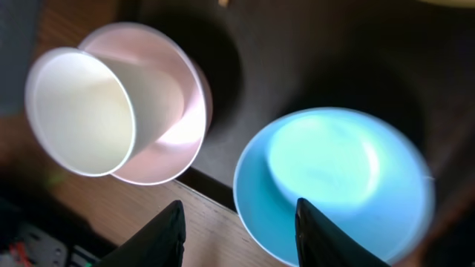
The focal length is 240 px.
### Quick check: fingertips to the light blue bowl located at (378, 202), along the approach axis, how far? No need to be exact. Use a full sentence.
Only counting the approach direction, the light blue bowl is forward of the fingertip plane by 0.07 m.

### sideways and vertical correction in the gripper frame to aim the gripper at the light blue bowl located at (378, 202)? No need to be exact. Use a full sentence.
The in-plane displacement from the gripper axis to the light blue bowl located at (378, 202) amounts to 0.11 m right and 0.05 m down.

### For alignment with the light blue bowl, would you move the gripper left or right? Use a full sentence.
From the hand's current position, the light blue bowl is to the right.

